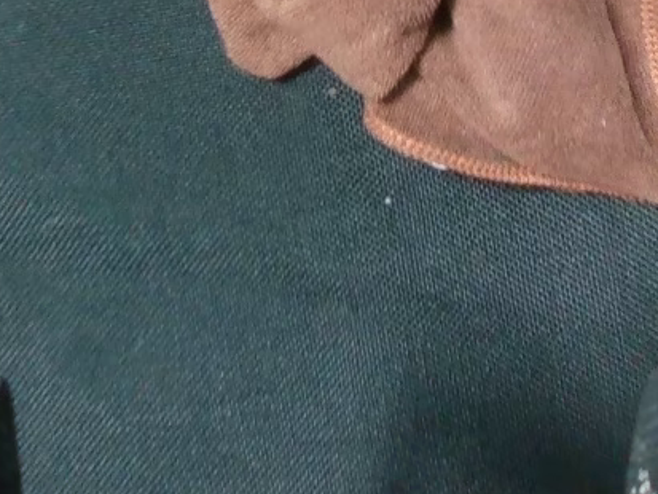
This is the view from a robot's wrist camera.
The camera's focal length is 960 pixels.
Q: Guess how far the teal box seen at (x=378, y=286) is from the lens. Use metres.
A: not found
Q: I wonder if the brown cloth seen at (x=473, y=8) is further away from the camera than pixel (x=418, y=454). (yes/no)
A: no
